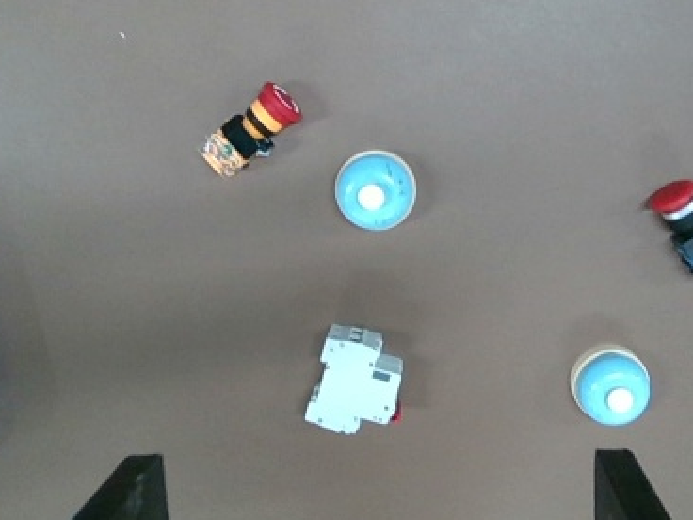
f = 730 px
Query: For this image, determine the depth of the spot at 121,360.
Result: ~25.6 inches
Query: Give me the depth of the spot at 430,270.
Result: ~23.6 inches
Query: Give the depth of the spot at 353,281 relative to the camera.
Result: ~24.0 inches
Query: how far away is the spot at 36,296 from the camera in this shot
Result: ~25.3 inches
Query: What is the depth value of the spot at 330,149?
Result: ~23.0 inches
